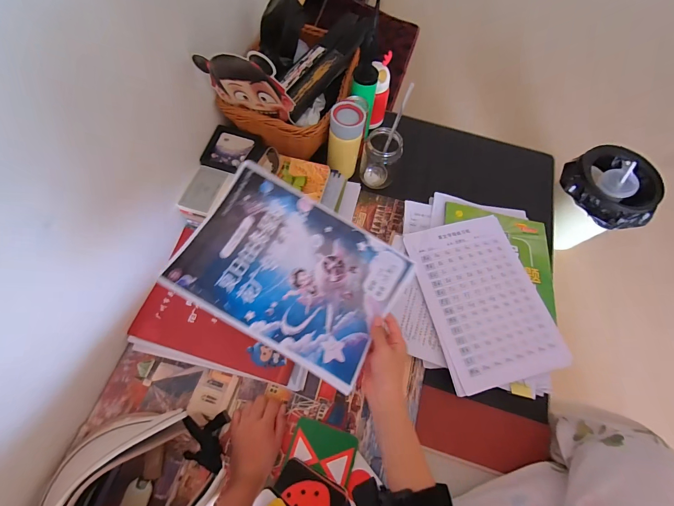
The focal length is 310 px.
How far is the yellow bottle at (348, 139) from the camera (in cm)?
61.5
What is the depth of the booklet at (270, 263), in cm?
43.3
